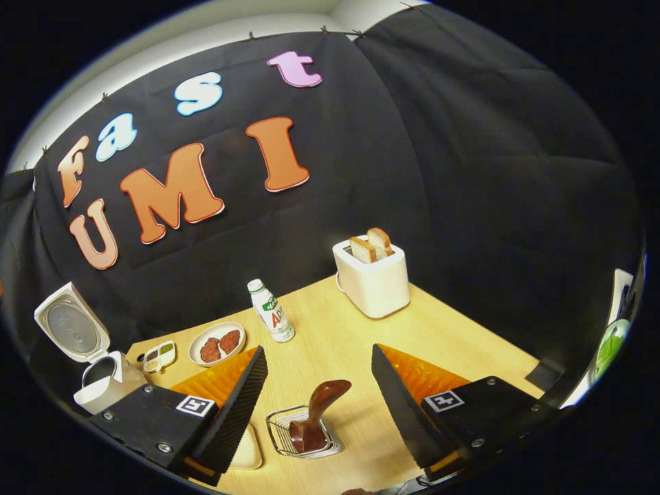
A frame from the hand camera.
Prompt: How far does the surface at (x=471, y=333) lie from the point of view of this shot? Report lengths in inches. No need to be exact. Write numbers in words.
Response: thirteen inches

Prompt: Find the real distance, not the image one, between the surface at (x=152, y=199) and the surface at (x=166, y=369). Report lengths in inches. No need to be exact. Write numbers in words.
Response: twenty-six inches

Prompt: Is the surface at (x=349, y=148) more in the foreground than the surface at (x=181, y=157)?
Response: no

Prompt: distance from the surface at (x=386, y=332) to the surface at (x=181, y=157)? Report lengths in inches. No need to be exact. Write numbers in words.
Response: thirty-three inches

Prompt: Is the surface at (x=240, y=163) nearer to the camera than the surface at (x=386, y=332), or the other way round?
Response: the surface at (x=386, y=332)

